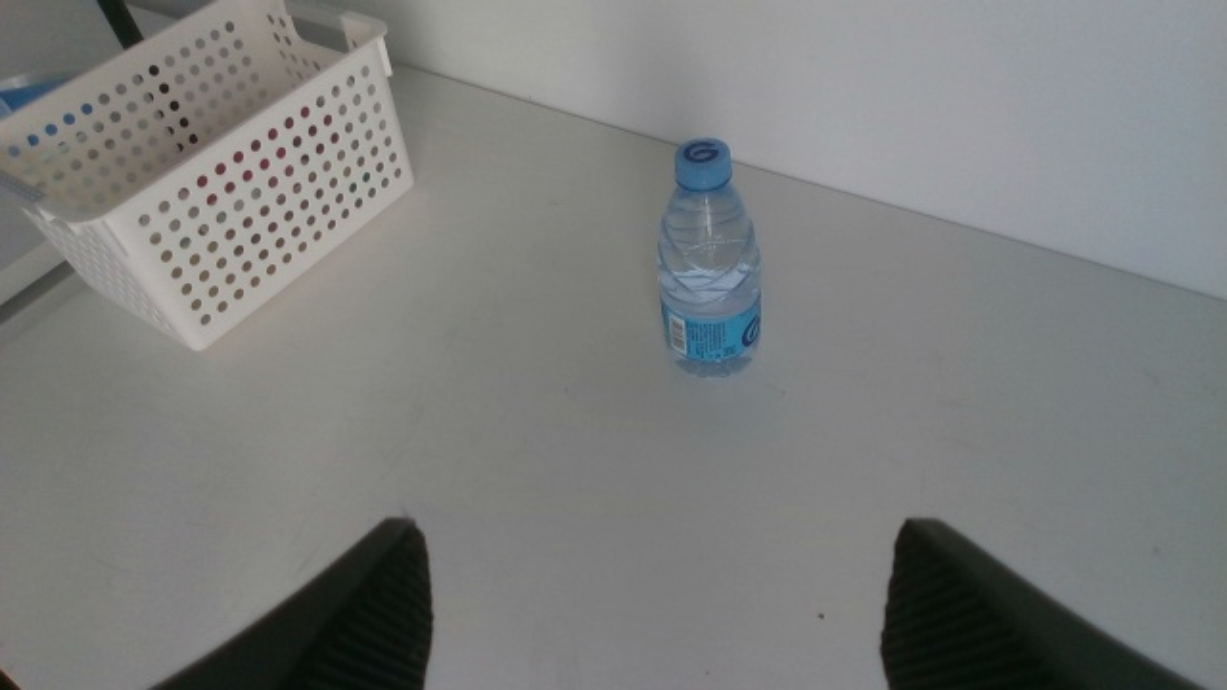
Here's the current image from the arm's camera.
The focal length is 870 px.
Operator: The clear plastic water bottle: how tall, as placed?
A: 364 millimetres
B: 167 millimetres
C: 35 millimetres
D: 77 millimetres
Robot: B
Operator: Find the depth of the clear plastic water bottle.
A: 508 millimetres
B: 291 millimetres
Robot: A
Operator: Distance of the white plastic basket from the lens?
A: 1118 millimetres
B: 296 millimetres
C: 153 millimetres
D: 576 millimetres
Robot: D
